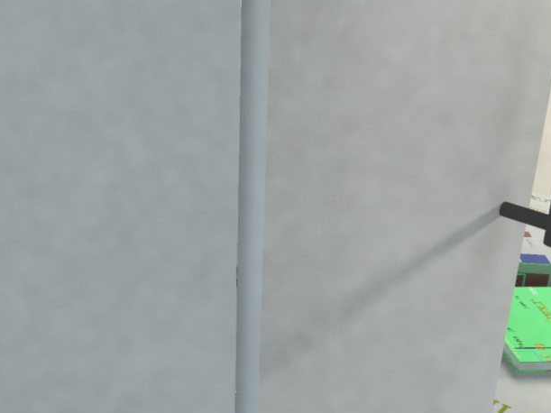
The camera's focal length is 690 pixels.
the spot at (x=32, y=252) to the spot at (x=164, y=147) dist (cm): 5.8
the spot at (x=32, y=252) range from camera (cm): 23.2
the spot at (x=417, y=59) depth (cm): 27.5
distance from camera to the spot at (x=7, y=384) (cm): 24.7
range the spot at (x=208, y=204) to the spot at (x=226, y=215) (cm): 0.8
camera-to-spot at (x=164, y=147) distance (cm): 23.0
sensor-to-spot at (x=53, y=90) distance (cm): 21.6
